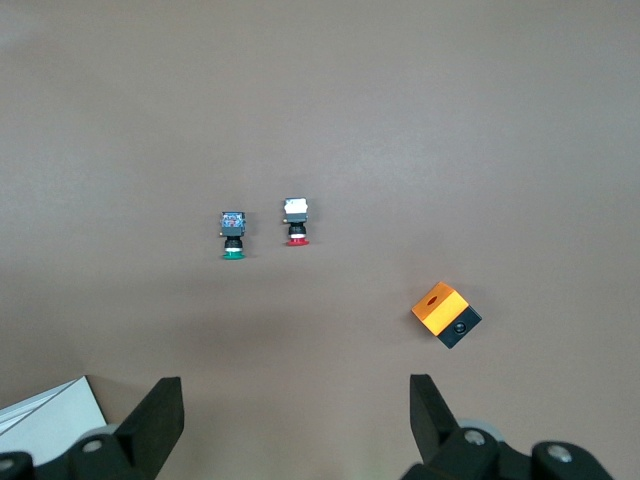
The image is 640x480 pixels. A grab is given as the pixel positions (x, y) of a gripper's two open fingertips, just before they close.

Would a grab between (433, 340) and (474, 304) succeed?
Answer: Yes

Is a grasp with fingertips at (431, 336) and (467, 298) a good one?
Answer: Yes

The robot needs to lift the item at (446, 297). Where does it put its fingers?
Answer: [[424, 329], [465, 295]]

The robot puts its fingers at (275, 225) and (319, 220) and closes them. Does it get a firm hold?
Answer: Yes

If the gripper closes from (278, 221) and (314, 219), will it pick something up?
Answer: Yes

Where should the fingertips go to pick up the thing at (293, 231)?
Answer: [[280, 222], [312, 221]]

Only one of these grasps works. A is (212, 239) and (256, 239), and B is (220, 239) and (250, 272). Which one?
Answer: A

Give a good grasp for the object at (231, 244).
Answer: [[218, 234], [251, 235]]

